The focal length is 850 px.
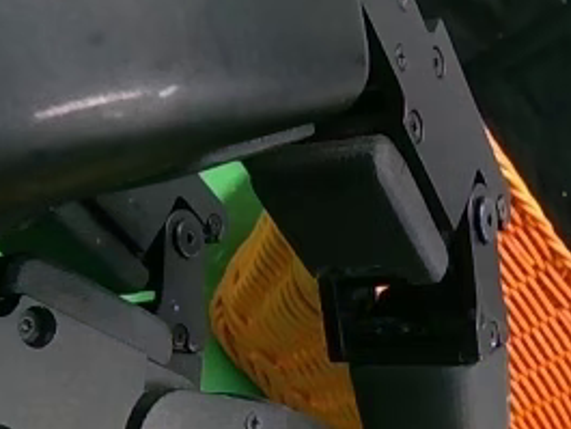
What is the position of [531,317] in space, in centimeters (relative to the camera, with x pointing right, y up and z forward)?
(13.1, -5.4, 43.9)

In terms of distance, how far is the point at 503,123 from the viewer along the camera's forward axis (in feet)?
2.89

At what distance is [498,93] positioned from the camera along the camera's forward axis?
0.87 metres

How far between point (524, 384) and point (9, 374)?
401mm

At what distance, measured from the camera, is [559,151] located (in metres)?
0.88

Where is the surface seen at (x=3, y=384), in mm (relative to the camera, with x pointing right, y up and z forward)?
(-27, -17, 85)

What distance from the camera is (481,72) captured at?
2.784ft

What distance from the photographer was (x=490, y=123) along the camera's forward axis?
0.89 meters

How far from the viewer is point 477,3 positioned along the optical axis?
835 mm

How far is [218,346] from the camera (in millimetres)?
333

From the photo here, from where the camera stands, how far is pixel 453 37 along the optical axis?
85.5 cm

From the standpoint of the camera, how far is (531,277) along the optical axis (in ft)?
1.43

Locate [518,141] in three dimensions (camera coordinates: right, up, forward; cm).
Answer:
(24.4, 7.7, 88.4)
